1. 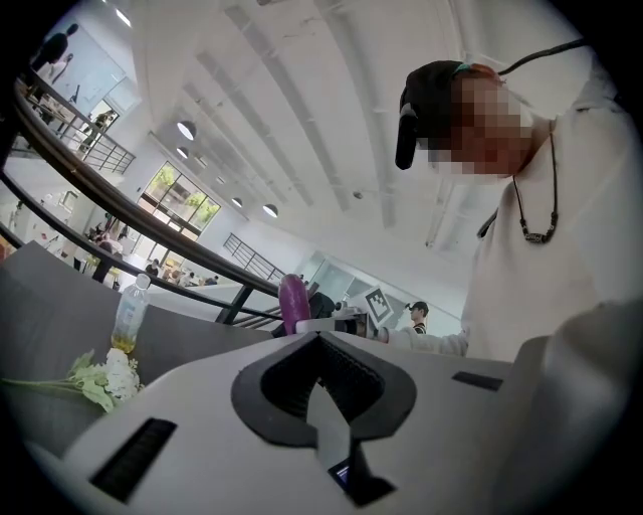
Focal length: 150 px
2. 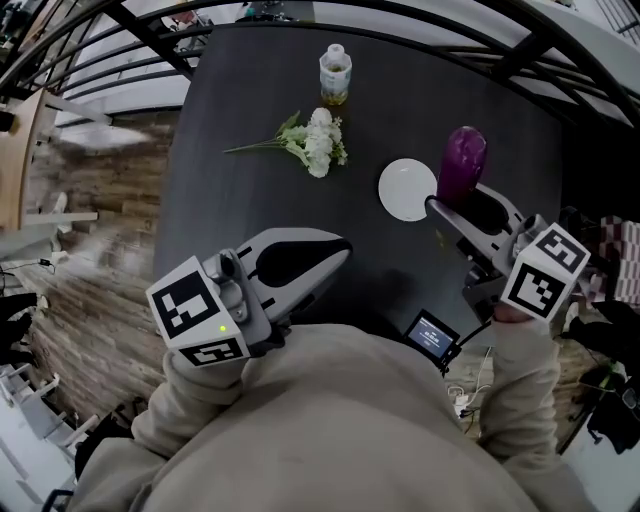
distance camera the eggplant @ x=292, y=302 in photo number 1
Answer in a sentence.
The camera is separated from the eggplant @ x=292, y=302 in photo number 1 by 0.23 m.
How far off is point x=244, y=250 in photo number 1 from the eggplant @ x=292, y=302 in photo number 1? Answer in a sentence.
The 3D distance between the eggplant @ x=292, y=302 in photo number 1 and point x=244, y=250 in photo number 1 comes to 6.39 m.
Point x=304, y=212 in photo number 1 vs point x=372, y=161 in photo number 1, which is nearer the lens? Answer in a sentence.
For point x=304, y=212 in photo number 1 versus point x=372, y=161 in photo number 1, closer to the camera is point x=372, y=161 in photo number 1.
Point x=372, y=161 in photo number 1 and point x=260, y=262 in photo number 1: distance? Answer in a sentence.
The vector from point x=372, y=161 in photo number 1 to point x=260, y=262 in photo number 1 has a length of 4.75 m.
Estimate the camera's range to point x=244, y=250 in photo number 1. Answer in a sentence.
Looking through the camera, point x=244, y=250 in photo number 1 is about 5.86 m away.
